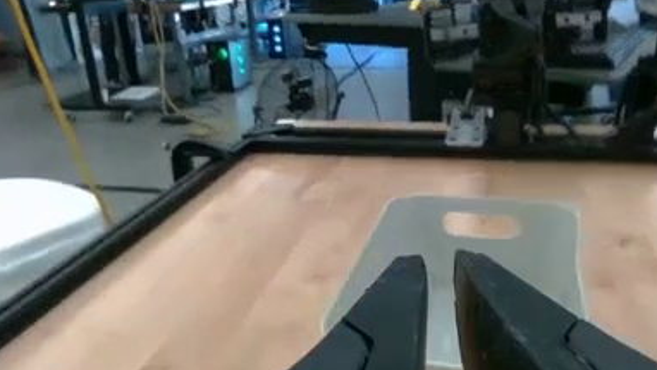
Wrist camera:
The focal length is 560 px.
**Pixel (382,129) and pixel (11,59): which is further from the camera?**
pixel (11,59)

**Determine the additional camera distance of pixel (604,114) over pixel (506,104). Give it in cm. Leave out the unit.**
12.0

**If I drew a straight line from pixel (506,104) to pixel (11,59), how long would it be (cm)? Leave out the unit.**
582.8

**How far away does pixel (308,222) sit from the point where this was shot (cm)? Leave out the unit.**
57.7

